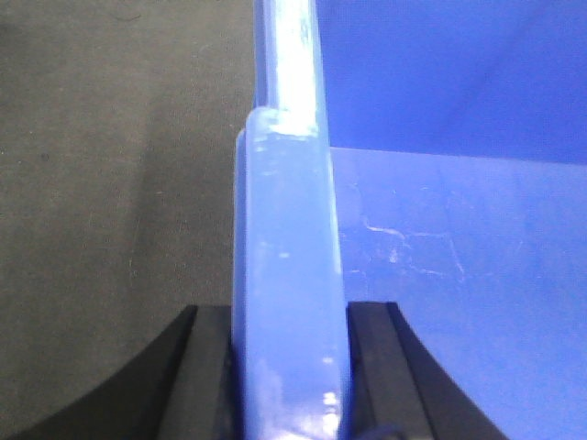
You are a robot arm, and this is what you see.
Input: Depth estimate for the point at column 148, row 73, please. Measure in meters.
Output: 0.630 m.
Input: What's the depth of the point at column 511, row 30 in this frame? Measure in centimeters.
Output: 23.8 cm.
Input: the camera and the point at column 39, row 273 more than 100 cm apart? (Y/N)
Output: N.
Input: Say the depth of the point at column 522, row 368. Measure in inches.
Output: 10.9 in.
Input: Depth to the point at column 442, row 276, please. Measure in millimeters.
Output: 298 mm.
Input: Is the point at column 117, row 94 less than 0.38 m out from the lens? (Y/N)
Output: N.
